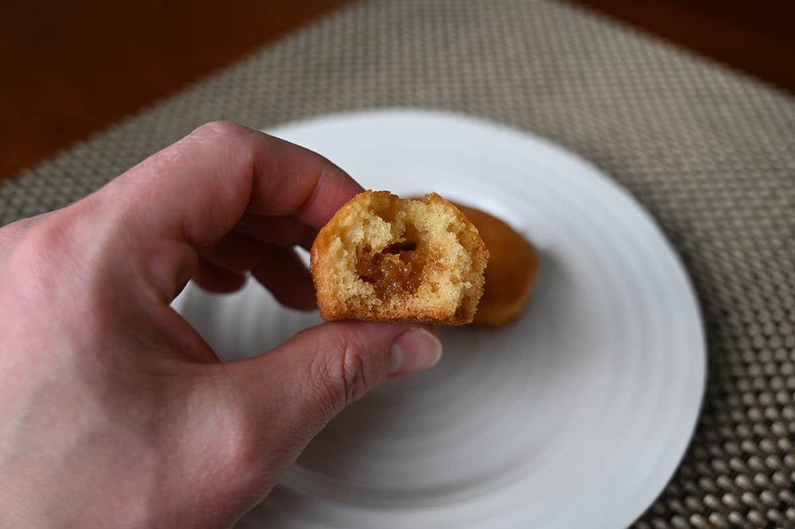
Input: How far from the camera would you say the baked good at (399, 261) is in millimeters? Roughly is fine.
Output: 221 millimeters.
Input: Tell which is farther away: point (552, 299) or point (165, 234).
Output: Point (552, 299).
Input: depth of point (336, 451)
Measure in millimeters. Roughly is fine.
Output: 254 millimeters.
